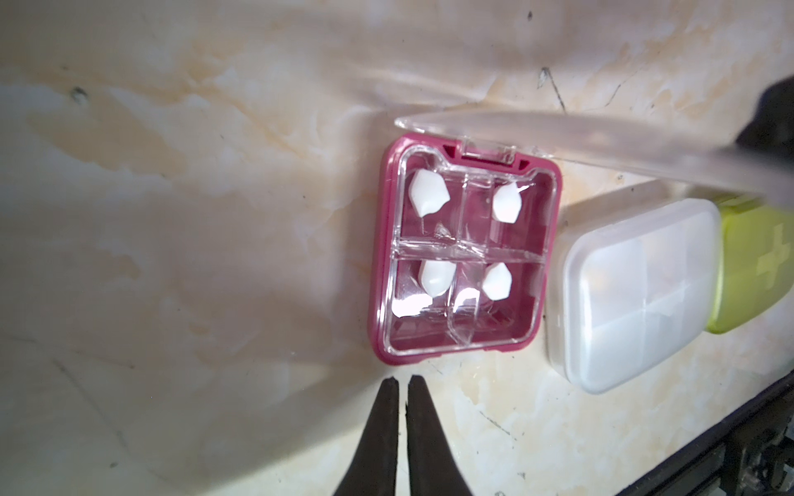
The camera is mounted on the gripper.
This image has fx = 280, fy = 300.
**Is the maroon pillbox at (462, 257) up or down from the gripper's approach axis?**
Up.

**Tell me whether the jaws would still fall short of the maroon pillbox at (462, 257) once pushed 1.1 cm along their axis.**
Yes.

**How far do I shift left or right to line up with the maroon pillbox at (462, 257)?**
Right: 22 mm.

